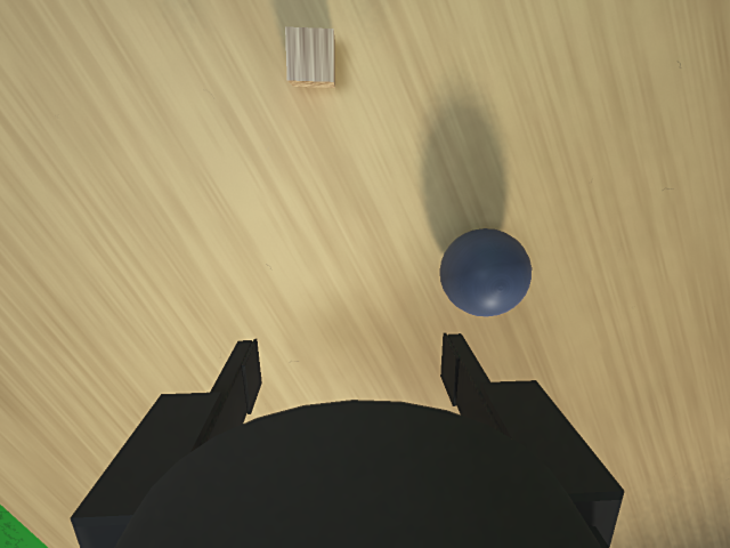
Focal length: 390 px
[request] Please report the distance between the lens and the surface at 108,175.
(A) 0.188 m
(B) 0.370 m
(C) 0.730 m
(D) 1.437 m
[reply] A
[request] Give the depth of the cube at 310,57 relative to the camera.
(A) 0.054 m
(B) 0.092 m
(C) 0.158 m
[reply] C
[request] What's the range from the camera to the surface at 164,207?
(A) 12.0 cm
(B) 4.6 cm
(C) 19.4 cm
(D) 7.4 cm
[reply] C
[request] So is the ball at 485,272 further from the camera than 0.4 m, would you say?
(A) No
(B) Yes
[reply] A
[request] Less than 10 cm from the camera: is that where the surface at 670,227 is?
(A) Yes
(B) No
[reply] B
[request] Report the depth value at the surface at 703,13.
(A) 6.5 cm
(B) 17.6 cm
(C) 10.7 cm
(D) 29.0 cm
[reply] B
